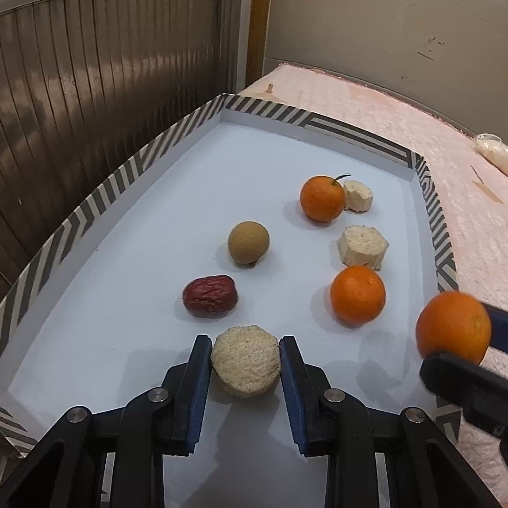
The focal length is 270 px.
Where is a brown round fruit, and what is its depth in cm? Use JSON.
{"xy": [248, 242], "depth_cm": 14.8}
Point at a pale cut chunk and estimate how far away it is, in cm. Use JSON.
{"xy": [245, 367], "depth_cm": 10.7}
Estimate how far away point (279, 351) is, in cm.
11.4
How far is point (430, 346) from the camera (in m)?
0.079
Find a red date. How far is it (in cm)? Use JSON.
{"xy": [210, 295], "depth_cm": 13.0}
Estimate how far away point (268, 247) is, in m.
0.159
